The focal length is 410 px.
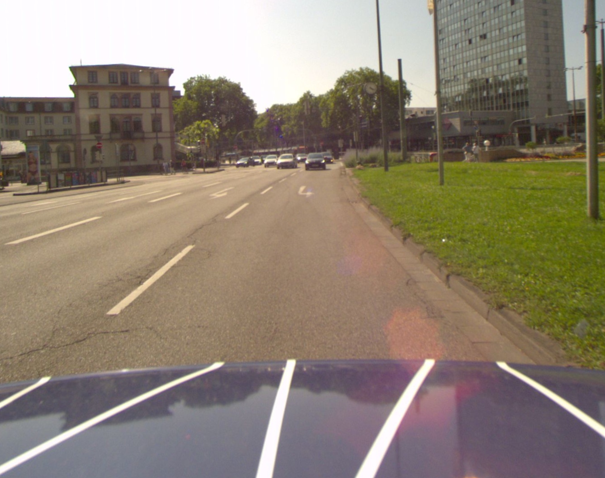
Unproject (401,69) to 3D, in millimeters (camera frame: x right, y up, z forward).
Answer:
(7774, 13234, 30412)

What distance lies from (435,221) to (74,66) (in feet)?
204

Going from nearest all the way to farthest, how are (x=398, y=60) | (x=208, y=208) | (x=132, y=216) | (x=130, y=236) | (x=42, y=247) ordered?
1. (x=42, y=247)
2. (x=130, y=236)
3. (x=132, y=216)
4. (x=208, y=208)
5. (x=398, y=60)

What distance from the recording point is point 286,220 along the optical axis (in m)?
10.1

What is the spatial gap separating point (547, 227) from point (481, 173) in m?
9.85

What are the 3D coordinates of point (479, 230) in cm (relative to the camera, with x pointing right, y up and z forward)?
(298, 18, 712)

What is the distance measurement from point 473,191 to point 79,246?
10.3 m

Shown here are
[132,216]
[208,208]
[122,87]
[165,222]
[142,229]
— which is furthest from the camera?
[122,87]

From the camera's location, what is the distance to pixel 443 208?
31.5 ft

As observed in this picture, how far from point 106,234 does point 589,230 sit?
9.07m

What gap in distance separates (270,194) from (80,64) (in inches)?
2107

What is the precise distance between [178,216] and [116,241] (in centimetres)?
325

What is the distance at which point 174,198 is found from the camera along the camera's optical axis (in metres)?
15.9

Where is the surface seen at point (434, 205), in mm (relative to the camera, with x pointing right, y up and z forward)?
(3195, 849, 10052)

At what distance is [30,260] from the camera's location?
6987 mm

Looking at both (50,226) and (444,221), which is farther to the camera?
(50,226)

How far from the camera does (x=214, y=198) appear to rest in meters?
15.3

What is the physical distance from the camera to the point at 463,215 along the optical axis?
851cm

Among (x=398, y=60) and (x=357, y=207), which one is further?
(x=398, y=60)

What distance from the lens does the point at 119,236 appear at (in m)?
8.67

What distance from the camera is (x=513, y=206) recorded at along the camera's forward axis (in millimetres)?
9391

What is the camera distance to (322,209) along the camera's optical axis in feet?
39.4

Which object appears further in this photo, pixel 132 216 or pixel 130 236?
pixel 132 216
